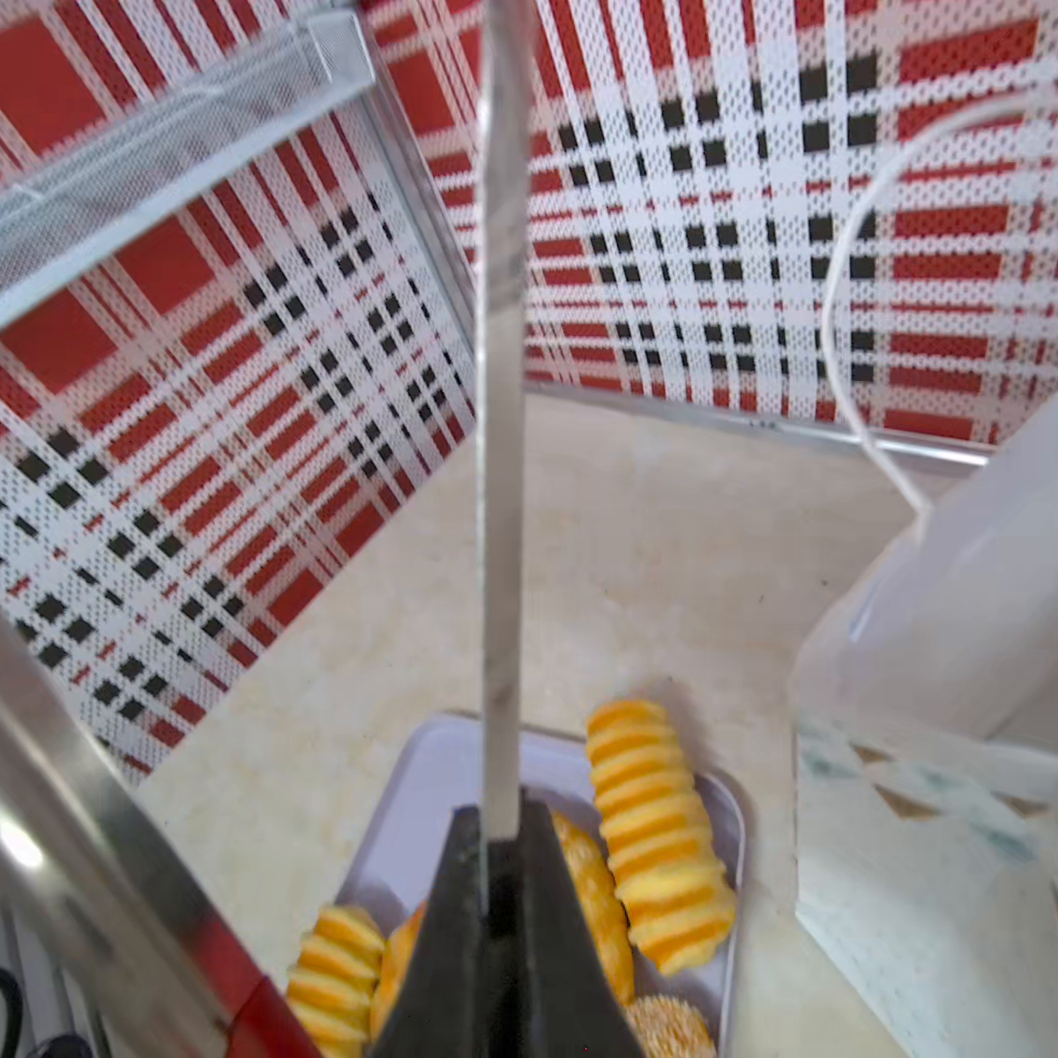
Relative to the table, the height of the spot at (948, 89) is 0.248 m.
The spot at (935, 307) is 0.098 m above the table.
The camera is 0.418 m above the table.
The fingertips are 0.324 m off the table.
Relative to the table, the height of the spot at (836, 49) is 0.283 m.
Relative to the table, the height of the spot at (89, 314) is 0.333 m.
